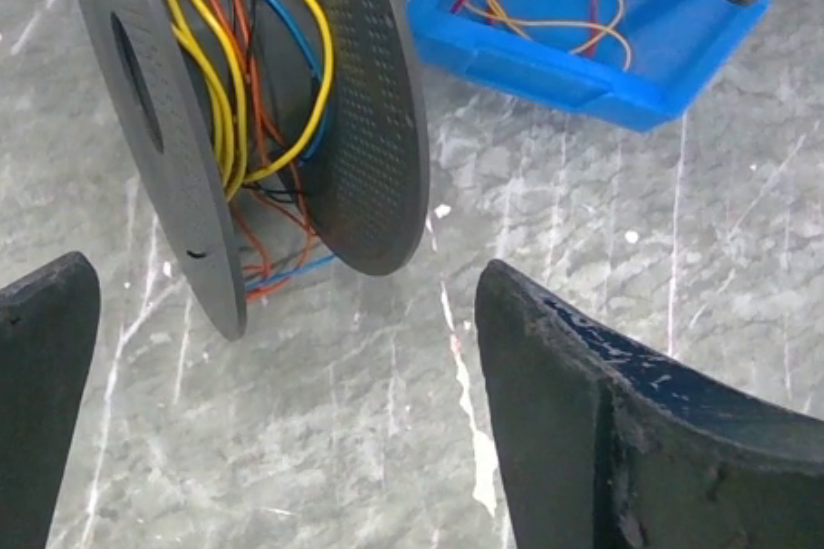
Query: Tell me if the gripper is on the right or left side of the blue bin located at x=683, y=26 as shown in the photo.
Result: Left
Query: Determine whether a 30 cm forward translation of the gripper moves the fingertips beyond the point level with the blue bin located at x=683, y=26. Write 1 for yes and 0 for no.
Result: 1
